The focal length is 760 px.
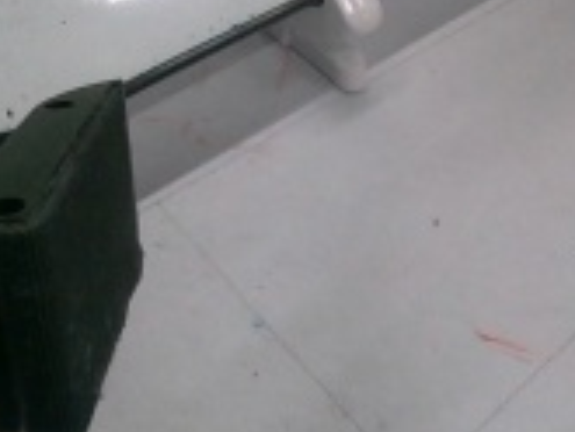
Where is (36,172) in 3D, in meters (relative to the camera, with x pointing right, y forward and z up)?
(-0.028, 0.086, 0.005)

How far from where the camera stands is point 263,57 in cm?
22.7

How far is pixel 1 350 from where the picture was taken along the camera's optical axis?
83 millimetres

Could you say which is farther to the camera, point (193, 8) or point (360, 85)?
point (360, 85)

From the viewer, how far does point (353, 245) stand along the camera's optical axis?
18.9cm

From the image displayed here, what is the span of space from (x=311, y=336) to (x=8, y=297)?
0.102 meters

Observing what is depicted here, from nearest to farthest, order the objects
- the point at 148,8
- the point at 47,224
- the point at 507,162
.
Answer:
the point at 47,224 < the point at 148,8 < the point at 507,162

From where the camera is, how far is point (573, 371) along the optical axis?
0.174 meters

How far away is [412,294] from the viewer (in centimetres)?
18.2

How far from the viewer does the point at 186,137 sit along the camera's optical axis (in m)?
0.206

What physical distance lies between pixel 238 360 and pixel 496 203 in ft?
0.269

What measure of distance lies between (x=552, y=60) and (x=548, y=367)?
4.24 inches

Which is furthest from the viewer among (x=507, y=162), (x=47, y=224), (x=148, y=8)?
(x=507, y=162)

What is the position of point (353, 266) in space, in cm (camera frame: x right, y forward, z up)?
(1.7, 18.6, -1.2)

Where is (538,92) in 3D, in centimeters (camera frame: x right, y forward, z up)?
(7.7, 22.7, 3.8)

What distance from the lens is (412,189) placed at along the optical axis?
201 millimetres

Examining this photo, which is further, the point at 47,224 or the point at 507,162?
the point at 507,162

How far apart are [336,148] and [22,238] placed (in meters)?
0.139

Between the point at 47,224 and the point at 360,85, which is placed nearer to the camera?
the point at 47,224

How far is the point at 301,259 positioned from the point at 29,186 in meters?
0.108

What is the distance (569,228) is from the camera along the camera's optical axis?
198 mm

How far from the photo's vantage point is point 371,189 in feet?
0.657

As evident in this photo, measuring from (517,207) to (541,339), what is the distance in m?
0.039
